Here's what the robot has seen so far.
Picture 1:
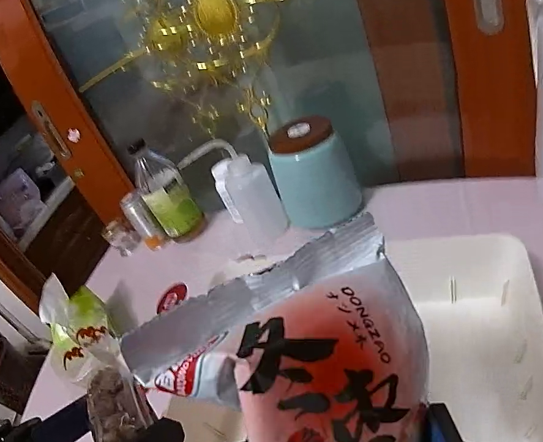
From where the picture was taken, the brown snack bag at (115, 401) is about 5.9 in away.
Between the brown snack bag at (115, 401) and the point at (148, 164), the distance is 19.1 in.
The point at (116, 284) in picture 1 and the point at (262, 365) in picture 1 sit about 25.7 in from each other.
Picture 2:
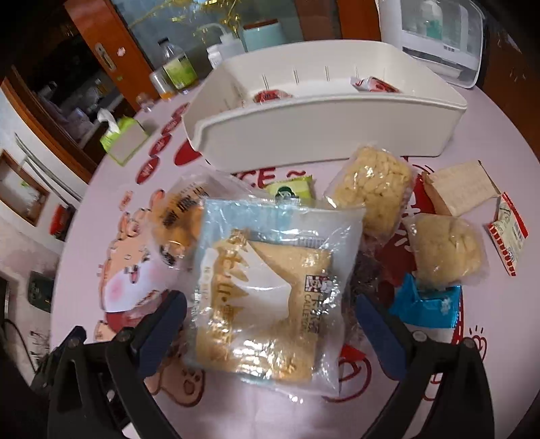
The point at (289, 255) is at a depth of 5.4 in.
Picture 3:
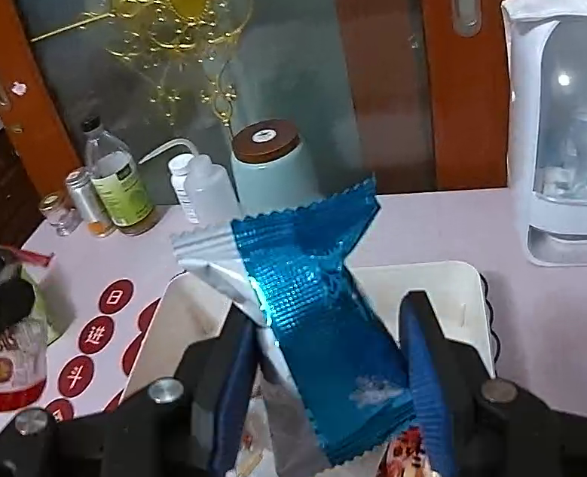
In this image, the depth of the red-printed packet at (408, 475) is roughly 12.5 in.
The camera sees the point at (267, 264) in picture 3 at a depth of 3.9 in.
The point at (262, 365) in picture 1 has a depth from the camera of 3.3 in.
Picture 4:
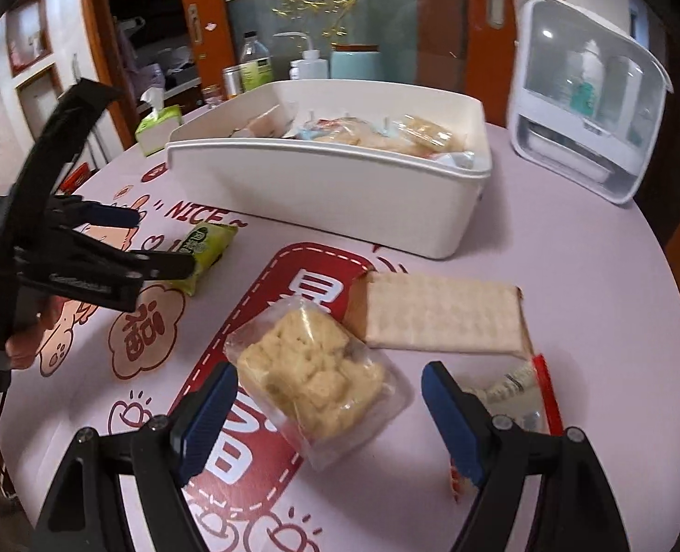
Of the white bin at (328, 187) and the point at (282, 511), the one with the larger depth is the white bin at (328, 187).
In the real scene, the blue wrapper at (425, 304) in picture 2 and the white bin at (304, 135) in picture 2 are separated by 7.0 in, point to point.
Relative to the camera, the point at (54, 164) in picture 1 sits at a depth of 58.9 in.
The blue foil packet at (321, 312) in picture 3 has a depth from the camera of 3.9 in.
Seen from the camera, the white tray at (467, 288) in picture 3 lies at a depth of 16.4 in.
